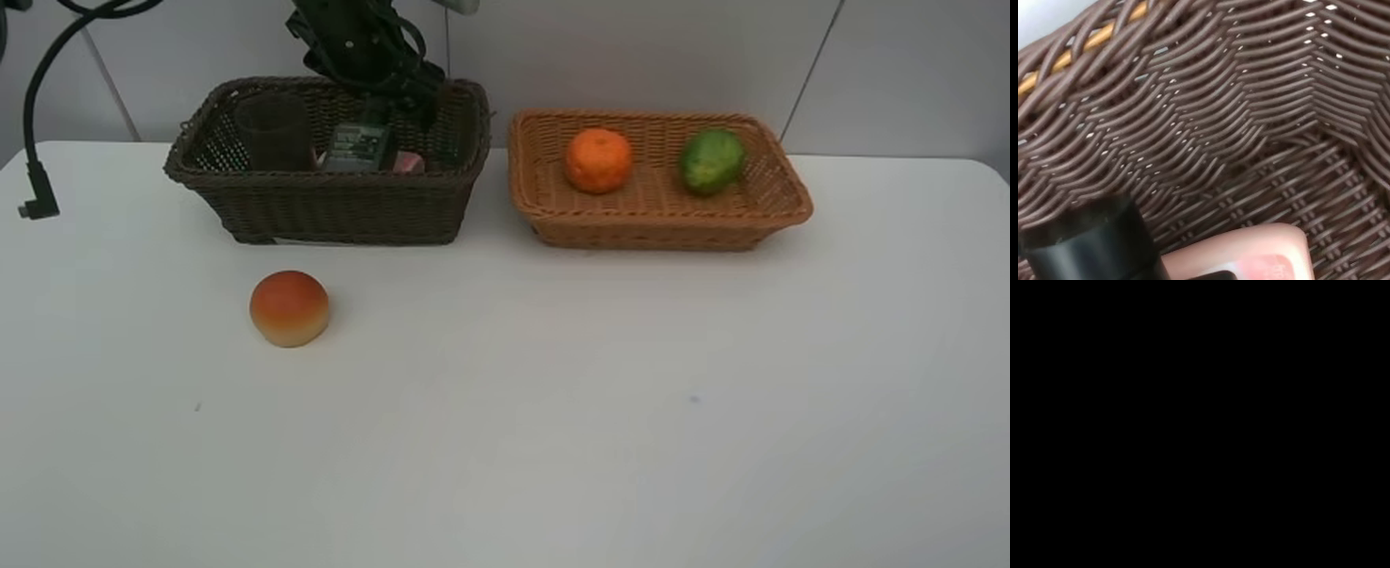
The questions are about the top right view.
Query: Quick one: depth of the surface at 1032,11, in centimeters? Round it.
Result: 29 cm
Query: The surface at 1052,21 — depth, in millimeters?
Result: 289 mm
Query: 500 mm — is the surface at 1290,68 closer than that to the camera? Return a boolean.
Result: True
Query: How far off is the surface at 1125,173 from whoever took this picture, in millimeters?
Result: 264 mm
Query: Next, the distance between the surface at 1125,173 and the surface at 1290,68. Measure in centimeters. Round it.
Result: 9 cm
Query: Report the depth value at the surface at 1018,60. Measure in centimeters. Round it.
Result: 21 cm
